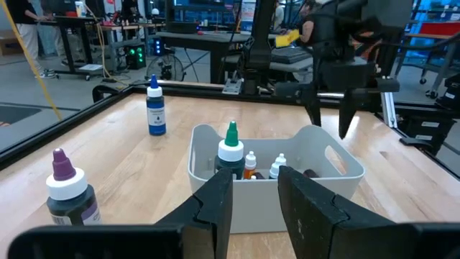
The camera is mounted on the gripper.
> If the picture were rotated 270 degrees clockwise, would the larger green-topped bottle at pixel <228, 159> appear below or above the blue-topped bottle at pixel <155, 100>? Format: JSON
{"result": "above"}
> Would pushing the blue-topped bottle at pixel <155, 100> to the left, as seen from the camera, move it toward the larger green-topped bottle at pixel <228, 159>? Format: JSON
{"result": "no"}
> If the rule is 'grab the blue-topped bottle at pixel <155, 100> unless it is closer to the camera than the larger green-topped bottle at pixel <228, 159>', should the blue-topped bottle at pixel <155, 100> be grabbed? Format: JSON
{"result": "yes"}
